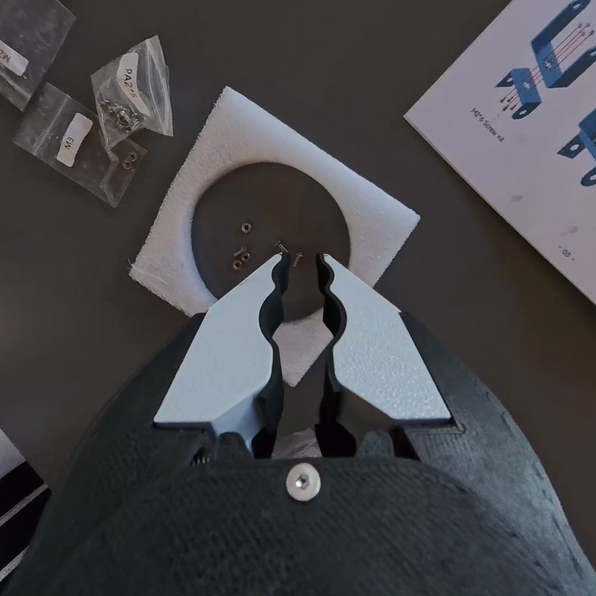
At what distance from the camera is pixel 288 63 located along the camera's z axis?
5.56 inches

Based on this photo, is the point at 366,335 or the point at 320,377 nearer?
the point at 366,335

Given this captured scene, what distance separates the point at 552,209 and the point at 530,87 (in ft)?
0.193

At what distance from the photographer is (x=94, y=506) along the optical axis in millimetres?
54

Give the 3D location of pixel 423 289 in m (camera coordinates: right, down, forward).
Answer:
(0.070, -0.005, 0.159)

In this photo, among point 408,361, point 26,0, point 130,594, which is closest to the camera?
point 130,594

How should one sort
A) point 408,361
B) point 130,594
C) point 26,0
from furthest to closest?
point 26,0
point 408,361
point 130,594

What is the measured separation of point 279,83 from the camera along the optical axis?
144 millimetres

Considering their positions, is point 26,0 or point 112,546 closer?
point 112,546

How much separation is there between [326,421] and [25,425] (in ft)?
0.724

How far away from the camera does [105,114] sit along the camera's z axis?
0.159 meters

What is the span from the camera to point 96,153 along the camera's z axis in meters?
0.166

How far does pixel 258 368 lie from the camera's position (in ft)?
0.255

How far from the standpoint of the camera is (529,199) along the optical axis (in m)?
0.137

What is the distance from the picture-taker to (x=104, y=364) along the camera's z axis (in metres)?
0.201

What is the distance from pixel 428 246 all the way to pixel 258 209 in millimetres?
96

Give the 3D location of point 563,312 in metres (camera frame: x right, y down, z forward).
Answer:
(0.143, 0.007, 0.150)

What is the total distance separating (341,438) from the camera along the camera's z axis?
0.187 meters

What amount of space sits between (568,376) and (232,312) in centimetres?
18.7

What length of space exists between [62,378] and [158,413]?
195 millimetres

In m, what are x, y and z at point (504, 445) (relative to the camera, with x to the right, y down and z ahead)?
(0.042, 0.030, 0.060)
